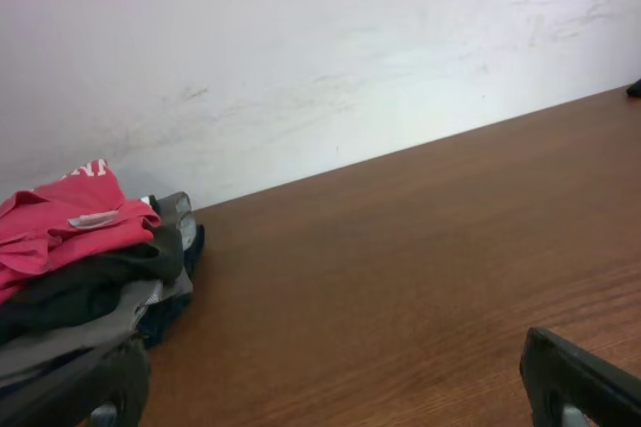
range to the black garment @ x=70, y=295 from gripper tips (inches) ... 12
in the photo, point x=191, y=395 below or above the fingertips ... below
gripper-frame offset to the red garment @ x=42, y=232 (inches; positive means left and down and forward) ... 10, 3, 8
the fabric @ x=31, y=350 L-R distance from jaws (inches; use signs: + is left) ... 10
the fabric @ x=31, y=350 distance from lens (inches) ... 12
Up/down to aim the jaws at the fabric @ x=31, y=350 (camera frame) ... down
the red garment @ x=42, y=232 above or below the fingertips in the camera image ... above
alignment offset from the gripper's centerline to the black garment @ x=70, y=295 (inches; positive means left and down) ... 9, 5
